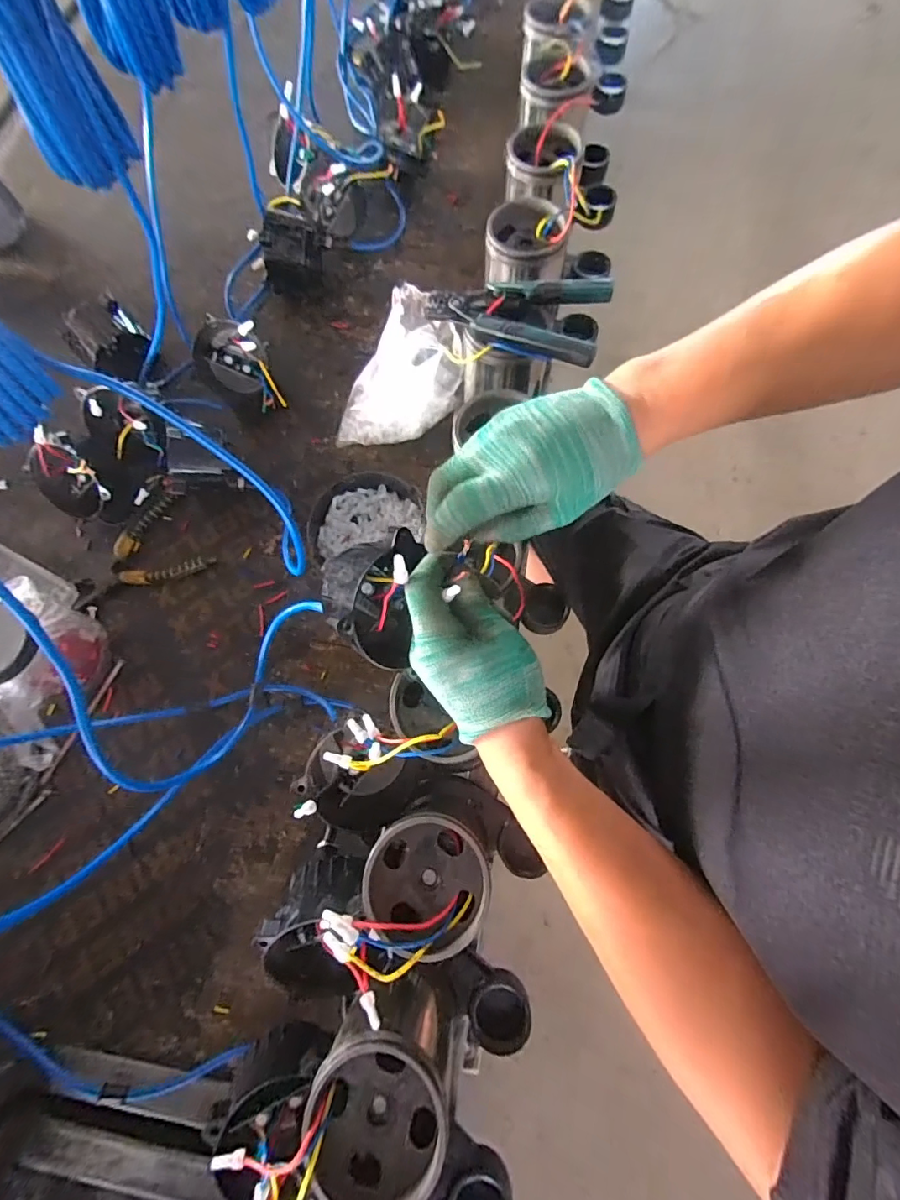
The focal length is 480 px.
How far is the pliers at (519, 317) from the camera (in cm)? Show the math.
Edges: (426, 302), (609, 302)
Actual span across the view ≈ 18.1 cm
Apparent span = 609 − 426 = 183 px
Distance = focal length × actual span / apparent span = 480 × 18.1 / 183 = 47.5 cm
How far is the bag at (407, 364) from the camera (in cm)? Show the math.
Edges: (411, 284), (342, 447)
Actual span across the view ≈ 23.2 cm
Apparent span = √((411 − 342)² + (447 − 284)²) = 177 px
Distance = focal length × actual span / apparent span = 480 × 23.2 / 177 = 62.9 cm
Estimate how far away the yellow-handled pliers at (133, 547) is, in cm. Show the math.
Edges: (171, 484), (86, 607)
Actual span across the view ≈ 19.5 cm
Apparent span = √((171 − 86)² + (607 − 484)²) = 150 px
Distance = focal length × actual span / apparent span = 480 × 19.5 / 150 = 62.4 cm
